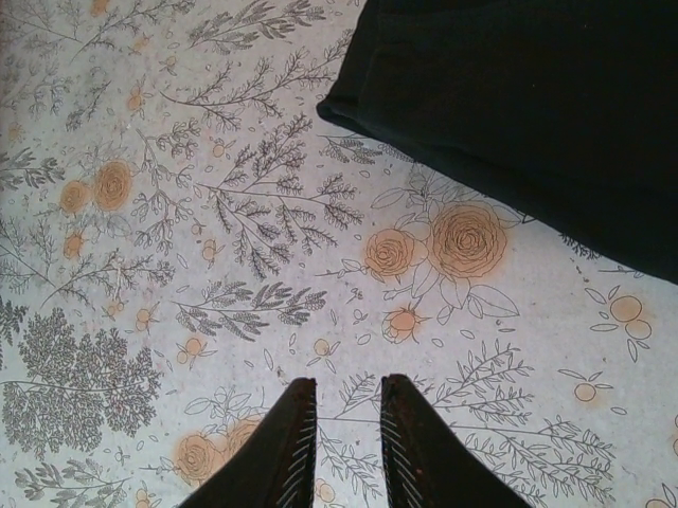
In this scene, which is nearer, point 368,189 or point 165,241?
point 368,189

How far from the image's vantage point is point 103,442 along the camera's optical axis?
27.7 cm

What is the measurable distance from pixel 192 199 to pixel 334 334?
0.445 ft

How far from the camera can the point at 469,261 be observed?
0.21 meters

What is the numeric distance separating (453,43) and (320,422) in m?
0.21

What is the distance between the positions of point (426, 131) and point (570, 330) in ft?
0.38

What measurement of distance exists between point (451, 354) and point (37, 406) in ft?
0.99

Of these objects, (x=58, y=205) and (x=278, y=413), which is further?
(x=58, y=205)

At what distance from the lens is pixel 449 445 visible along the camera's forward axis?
0.06 metres

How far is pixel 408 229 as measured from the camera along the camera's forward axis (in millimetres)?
224

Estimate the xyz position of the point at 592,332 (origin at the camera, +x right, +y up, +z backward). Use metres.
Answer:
(0.116, -0.034, -0.188)

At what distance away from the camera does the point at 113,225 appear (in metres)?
0.30

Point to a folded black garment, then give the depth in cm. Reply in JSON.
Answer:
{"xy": [530, 95], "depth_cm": 19.3}

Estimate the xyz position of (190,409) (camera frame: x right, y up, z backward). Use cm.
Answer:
(-9.4, -9.5, -25.7)

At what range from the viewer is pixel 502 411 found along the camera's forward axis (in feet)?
0.65

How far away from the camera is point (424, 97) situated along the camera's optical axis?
203 millimetres

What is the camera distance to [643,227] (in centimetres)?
17.4

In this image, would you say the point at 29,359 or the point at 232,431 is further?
the point at 29,359
